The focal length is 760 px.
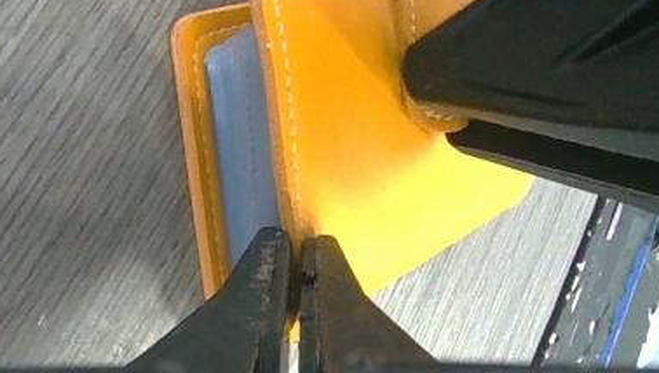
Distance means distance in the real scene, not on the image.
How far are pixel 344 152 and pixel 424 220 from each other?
0.111 feet

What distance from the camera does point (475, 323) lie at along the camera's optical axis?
25.7cm

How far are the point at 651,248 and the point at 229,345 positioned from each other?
13.32 inches

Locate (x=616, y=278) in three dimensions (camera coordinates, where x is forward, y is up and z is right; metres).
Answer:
(0.358, -0.042, 0.133)

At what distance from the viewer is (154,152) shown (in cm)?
14.1

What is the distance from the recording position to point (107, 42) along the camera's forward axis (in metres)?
0.13

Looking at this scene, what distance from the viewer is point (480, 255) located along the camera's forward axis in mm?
251

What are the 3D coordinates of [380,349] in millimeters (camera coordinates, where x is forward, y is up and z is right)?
(86, -18, 6)

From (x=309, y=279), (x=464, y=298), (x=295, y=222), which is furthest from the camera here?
(x=464, y=298)

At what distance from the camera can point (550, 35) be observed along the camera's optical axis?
13.5cm

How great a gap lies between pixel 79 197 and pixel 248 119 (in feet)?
0.11

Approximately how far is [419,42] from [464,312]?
0.12 metres

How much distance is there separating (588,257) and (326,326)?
262mm

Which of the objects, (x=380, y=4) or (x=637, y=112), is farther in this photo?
(x=380, y=4)

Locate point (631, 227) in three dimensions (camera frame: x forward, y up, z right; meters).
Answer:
(0.363, -0.019, 0.143)

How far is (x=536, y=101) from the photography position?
0.431 feet

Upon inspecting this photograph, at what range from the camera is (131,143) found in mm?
137

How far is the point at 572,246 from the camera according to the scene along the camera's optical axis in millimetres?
313

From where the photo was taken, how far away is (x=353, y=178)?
147 millimetres

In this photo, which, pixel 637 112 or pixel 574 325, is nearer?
pixel 637 112

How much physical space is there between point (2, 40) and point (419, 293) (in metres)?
0.14

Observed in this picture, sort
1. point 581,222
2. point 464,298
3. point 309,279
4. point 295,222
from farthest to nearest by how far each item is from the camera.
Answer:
point 581,222
point 464,298
point 295,222
point 309,279

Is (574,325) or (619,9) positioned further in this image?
(574,325)
